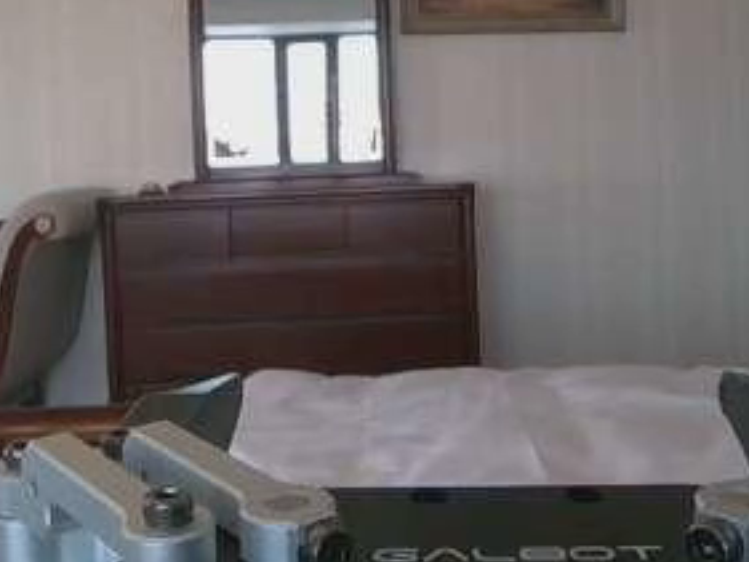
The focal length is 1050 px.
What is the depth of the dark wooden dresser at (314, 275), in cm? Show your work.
Physical size ~ 114.2 cm
Edge pixels: (106, 297), (472, 259)
Size in pixels = sqrt((472 - 106)**2 + (297 - 259)**2) = 368 px
Depth = focal length * physical size / size in pixels = 1050 * 114.2 / 368 = 325.8 cm
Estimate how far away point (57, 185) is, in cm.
368.8
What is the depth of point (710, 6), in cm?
382.1
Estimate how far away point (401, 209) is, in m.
3.301
